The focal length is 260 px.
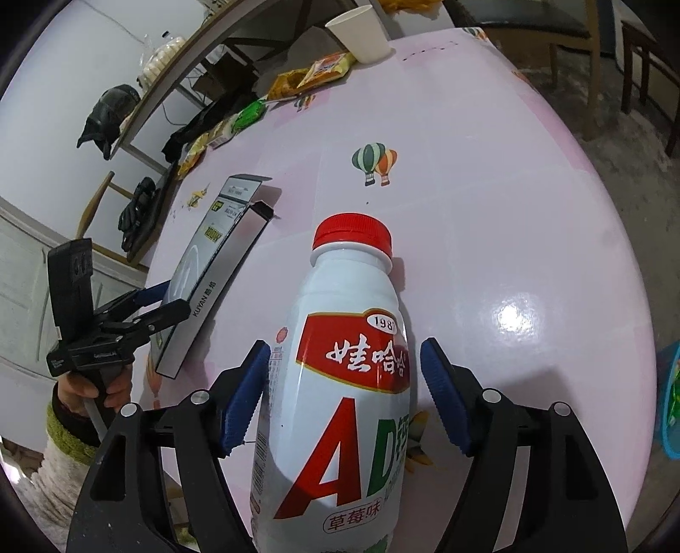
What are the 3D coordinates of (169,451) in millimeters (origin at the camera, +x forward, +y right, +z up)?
(196, -200, -194)

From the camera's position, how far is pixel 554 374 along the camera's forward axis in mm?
87

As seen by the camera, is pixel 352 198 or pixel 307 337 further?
pixel 352 198

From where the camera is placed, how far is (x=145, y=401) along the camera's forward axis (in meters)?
0.251

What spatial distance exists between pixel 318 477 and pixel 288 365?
41 mm

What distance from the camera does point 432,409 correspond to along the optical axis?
110 millimetres

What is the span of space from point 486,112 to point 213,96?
5.590 ft

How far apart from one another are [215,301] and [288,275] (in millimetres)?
86

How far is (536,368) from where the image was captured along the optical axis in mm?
93

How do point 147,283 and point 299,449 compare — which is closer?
point 299,449

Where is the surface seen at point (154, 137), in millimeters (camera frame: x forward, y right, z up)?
(1027, -1105, 816)

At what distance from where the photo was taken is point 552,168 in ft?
0.388

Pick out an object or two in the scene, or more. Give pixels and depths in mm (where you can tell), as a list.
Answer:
- blue bin (670, 404)
- white drink bottle (340, 404): 77 mm

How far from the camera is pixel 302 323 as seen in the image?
0.095 metres

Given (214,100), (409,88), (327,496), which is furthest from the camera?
(214,100)

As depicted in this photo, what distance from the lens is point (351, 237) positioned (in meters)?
0.117

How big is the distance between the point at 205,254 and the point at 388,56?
35.0cm

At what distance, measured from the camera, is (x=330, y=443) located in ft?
0.231
